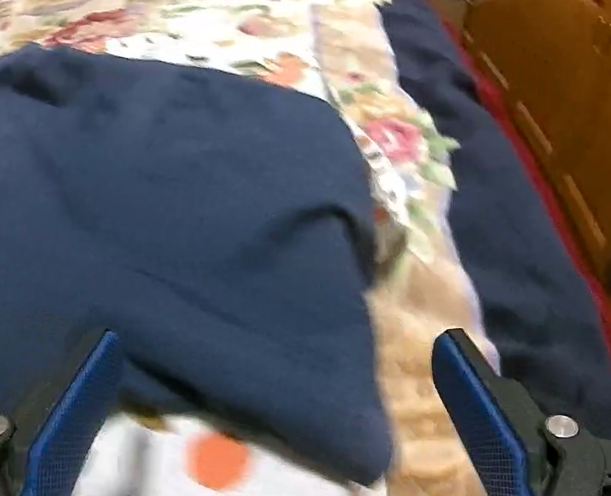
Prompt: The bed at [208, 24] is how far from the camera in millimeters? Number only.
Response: 901

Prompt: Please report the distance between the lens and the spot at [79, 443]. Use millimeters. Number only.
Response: 79

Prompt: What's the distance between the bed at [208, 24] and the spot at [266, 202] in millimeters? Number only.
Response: 873

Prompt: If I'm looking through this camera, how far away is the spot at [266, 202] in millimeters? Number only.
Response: 194

